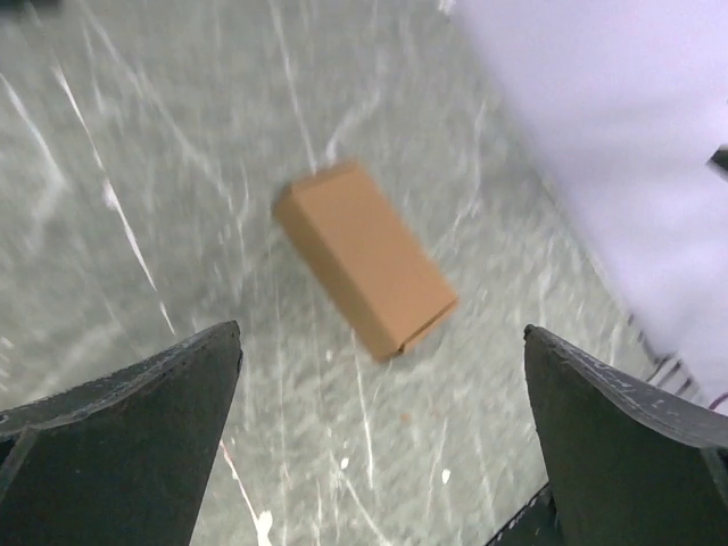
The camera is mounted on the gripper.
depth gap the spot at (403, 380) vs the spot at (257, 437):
85 millimeters.
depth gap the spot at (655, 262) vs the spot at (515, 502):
229 millimeters.
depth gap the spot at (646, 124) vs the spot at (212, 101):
157 millimeters.
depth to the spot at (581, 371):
100 millimeters.
